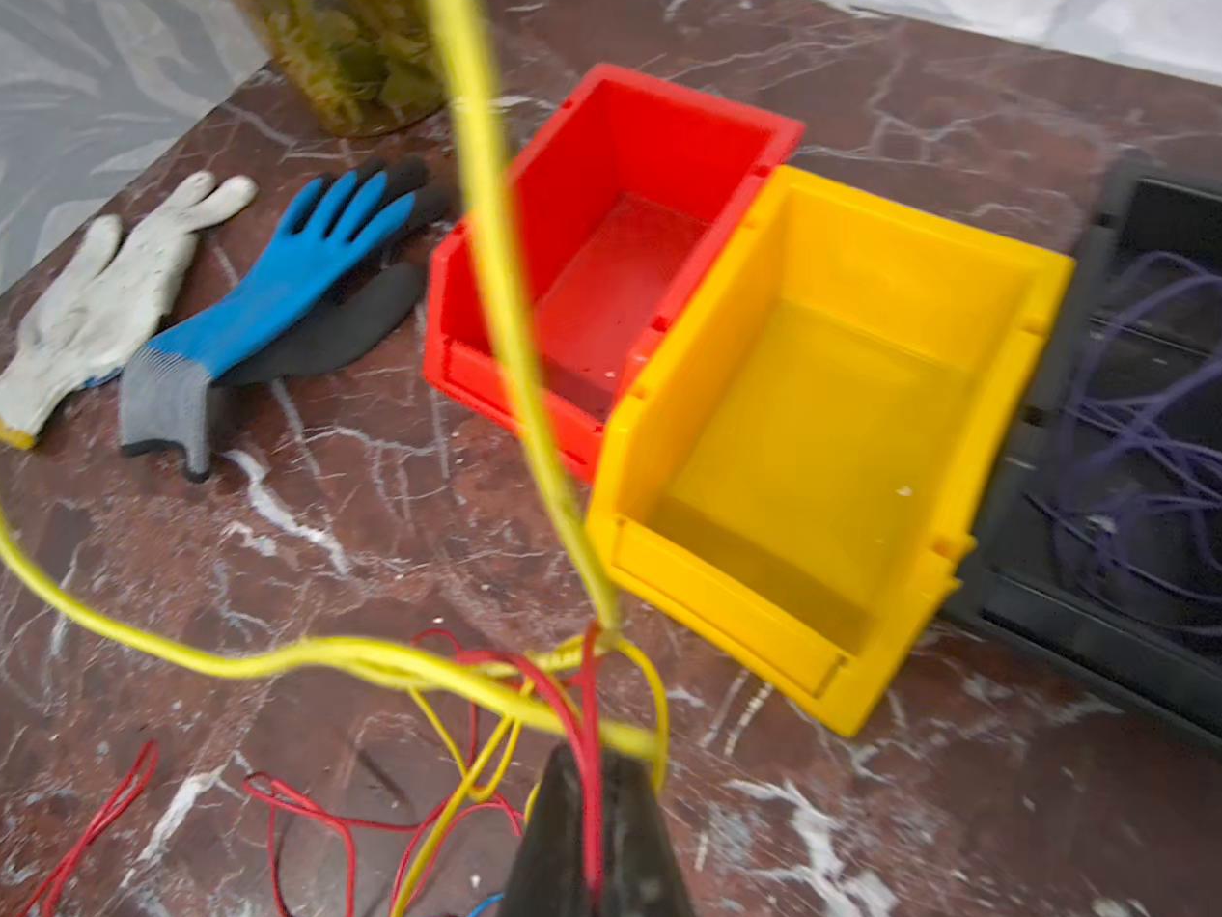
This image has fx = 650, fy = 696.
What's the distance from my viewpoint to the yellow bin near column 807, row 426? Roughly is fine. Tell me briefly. Estimated at 0.32 metres.
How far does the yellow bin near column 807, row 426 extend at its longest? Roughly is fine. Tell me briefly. Around 0.18 metres, longest side.
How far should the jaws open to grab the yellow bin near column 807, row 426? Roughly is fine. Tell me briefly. 0.12 metres or so.
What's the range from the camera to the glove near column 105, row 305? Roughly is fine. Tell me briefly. Maybe 0.43 metres.
